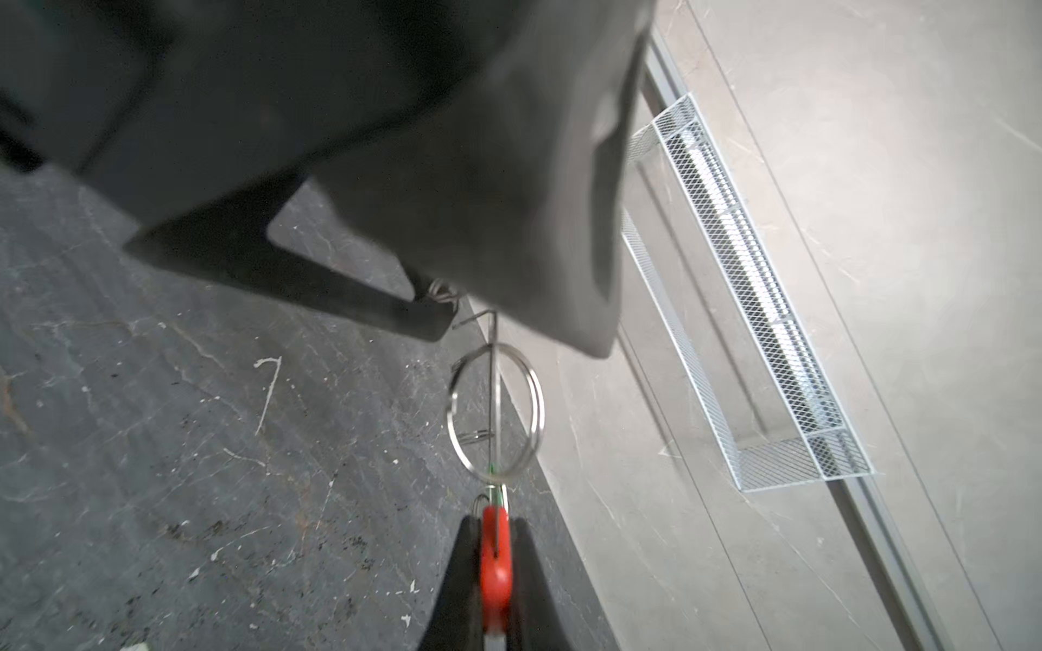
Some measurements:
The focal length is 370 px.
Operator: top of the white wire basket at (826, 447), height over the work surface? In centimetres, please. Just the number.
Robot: 41.7
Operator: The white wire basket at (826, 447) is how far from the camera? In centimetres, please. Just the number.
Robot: 45.5
